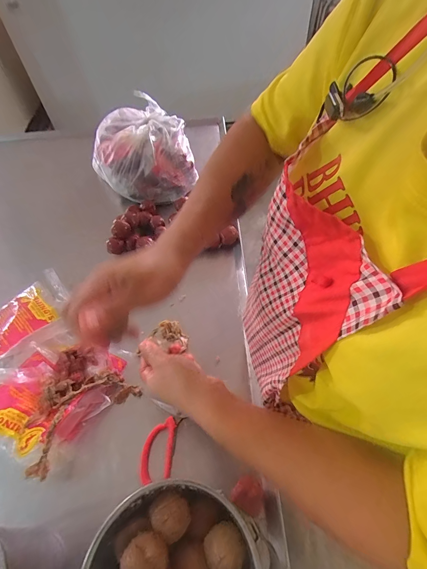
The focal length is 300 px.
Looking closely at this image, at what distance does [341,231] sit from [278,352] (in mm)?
151

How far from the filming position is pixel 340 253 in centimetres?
22.0

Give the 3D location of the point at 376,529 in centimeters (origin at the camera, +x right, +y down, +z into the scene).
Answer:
(12.5, 18.7, 22.9)

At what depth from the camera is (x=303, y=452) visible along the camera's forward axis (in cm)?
27.6

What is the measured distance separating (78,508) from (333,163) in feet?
1.537

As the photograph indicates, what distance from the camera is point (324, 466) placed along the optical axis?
10.56 inches

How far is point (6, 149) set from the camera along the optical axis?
886 mm

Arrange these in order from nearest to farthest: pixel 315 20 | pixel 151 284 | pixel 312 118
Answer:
1. pixel 151 284
2. pixel 312 118
3. pixel 315 20

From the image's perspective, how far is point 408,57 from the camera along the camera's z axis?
0.182 metres

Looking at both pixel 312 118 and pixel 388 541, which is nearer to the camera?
pixel 388 541

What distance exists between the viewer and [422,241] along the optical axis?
0.535ft

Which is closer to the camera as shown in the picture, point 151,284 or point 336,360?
point 336,360

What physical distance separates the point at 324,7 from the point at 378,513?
101.34 inches

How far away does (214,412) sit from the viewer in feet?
0.950

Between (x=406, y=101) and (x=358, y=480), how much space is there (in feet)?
0.952

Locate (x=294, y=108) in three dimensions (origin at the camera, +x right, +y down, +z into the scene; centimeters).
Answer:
(8.2, -17.9, 30.6)

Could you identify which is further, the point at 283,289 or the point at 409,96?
the point at 283,289

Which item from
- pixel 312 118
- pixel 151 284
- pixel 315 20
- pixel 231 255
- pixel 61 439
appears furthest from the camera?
pixel 315 20

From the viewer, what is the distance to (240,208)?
0.349 meters

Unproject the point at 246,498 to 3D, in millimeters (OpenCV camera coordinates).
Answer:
(37, 238, 334)

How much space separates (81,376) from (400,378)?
0.406m

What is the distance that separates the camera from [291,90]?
1.007ft

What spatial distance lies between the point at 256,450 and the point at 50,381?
0.306m
